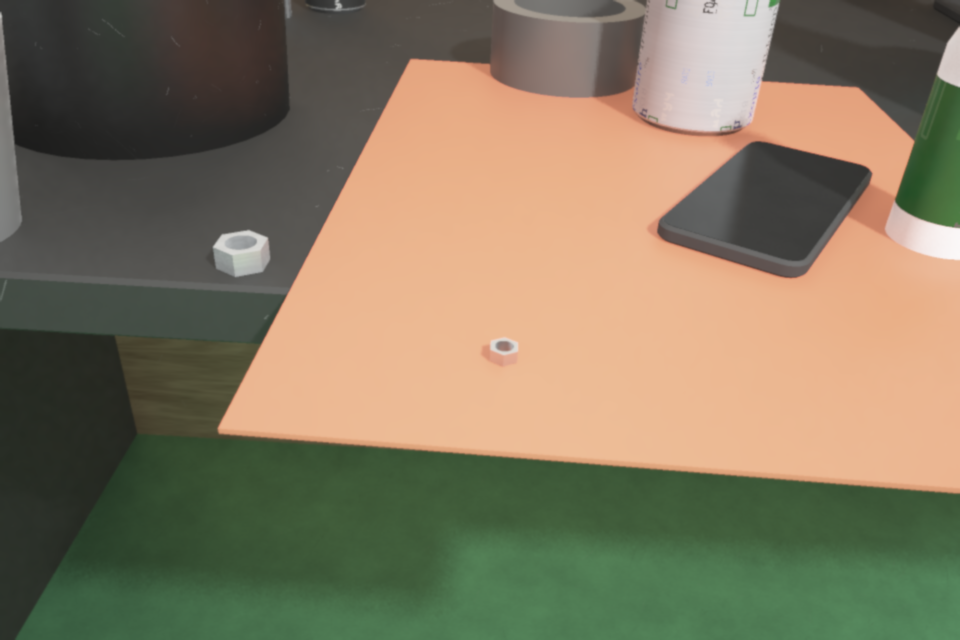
How far away from the viewer does the nut located at 241,253 sit? -> 0.332 meters
Say whether the phone located at 768,208 sits closer to the lens than the surface at 299,25 does. (yes/no) -> yes
what depth is the surface at 496,602 at -> 1.047 meters
Need the farther of the surface at 700,395 and the surface at 362,1 from the camera. -> the surface at 362,1
What distance separates the surface at 870,180 from the camera? -> 0.438 meters
The surface at 198,252 and the surface at 735,613: which of them is farther from the lens? -> the surface at 735,613
Measure how far the phone located at 768,208 and the nut located at 241,253 are from each other. -> 0.240 meters
